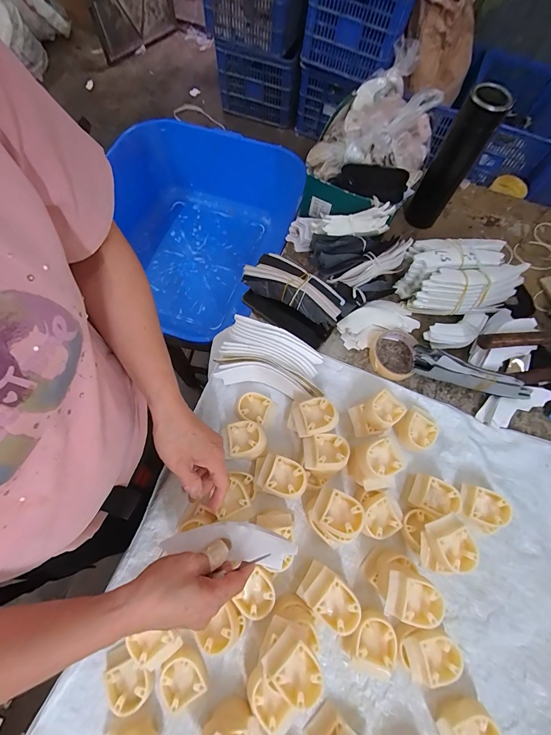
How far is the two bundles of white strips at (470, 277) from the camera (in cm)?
57.4
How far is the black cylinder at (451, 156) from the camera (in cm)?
57.3
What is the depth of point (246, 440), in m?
0.44
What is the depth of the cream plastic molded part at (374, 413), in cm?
48.0
